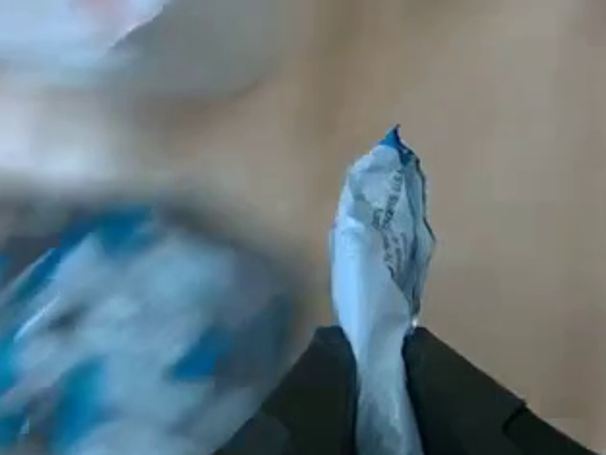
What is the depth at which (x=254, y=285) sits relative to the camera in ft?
0.79

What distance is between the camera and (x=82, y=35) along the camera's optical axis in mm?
220

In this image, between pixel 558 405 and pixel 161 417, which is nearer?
pixel 558 405

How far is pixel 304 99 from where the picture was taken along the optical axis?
0.882 ft

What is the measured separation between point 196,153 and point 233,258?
0.210ft

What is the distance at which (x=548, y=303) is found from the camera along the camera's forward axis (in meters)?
0.22

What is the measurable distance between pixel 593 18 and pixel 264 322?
0.16m

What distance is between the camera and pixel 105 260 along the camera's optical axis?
0.887ft

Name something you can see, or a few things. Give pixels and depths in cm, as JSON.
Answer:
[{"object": "blue-and-white candy bar", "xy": [380, 250], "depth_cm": 10.2}]

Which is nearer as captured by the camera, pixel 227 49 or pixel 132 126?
pixel 227 49

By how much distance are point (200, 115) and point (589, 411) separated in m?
0.20

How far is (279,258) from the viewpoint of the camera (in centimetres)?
25.7

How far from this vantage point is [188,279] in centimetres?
25.5

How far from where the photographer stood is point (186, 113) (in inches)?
11.55

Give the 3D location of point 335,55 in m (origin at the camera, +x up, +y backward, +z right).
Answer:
(0.072, -0.266, 0.014)

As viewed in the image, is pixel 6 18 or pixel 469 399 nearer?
pixel 469 399

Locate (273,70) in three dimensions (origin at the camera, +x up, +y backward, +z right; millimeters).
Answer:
(68, -277, -13)

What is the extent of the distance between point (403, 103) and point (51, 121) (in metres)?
0.19
